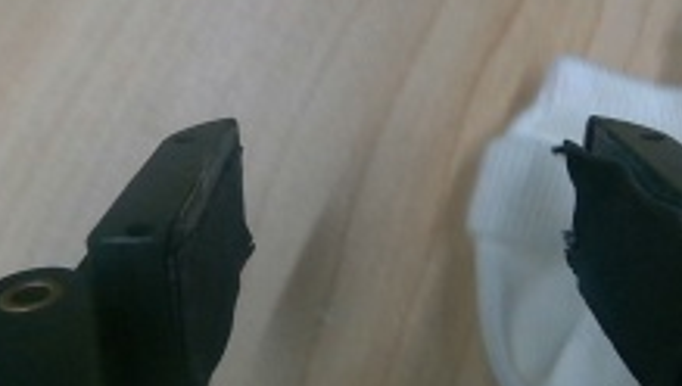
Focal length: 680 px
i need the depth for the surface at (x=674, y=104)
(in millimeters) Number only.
121

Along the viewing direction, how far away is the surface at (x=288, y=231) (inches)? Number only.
4.9

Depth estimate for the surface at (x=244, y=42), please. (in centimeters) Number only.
13.5

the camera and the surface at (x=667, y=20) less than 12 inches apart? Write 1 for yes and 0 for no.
1

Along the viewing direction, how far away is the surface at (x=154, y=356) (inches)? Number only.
3.0

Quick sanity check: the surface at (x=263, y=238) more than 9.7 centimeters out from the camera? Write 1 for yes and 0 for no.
1

